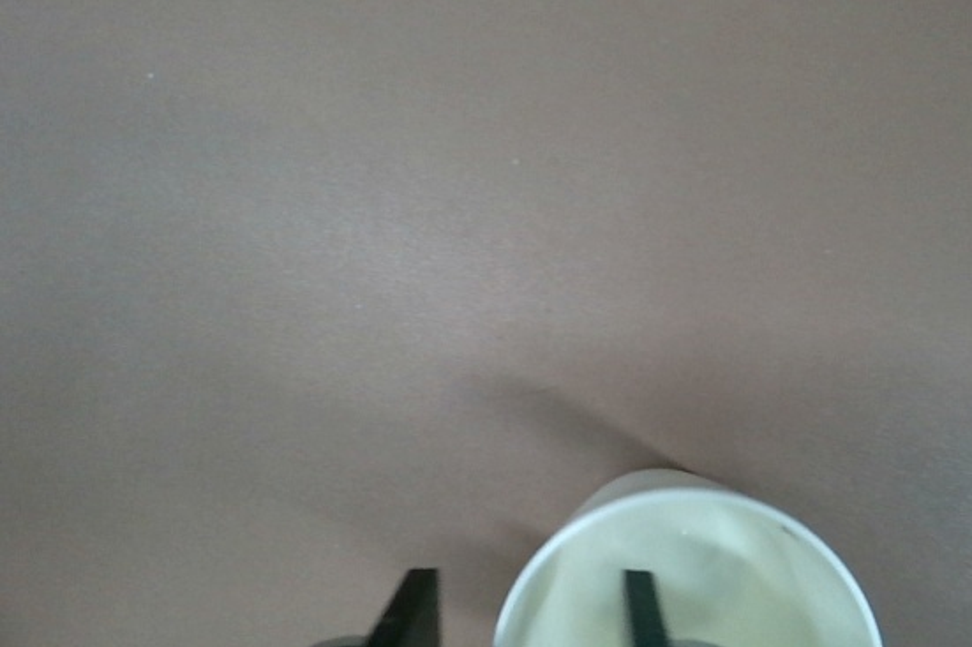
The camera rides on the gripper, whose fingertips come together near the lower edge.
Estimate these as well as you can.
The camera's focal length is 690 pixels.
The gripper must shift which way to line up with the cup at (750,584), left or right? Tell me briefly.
Right, as far as I can tell.
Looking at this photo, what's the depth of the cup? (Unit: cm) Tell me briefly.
19.1 cm or so.
